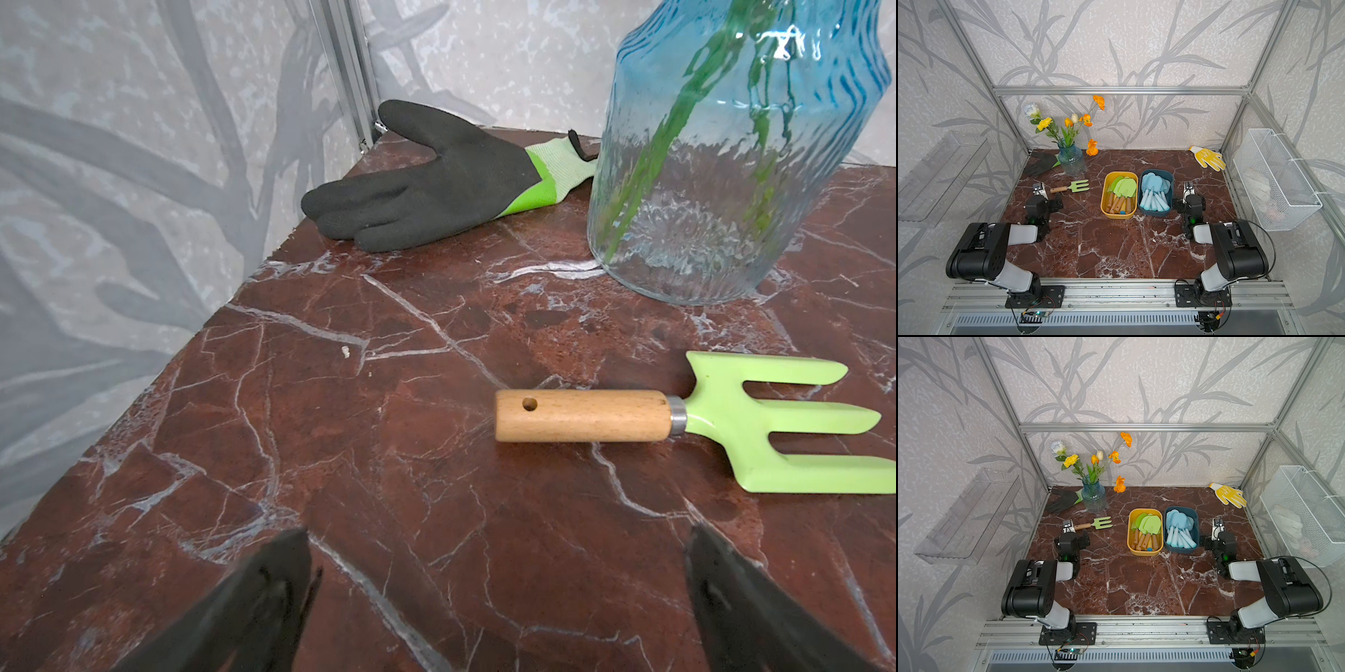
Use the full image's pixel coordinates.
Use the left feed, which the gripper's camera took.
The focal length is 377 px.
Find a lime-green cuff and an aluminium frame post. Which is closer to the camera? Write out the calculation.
Lime-green cuff: at (535, 196), depth: about 29.5 cm
Aluminium frame post: at (348, 63), depth: about 37.9 cm
Depths: 29.5 < 37.9
Closer to the camera: lime-green cuff
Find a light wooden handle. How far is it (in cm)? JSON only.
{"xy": [592, 417], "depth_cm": 16.8}
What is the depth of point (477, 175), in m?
0.304
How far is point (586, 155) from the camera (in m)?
0.331
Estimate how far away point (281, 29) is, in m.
0.323
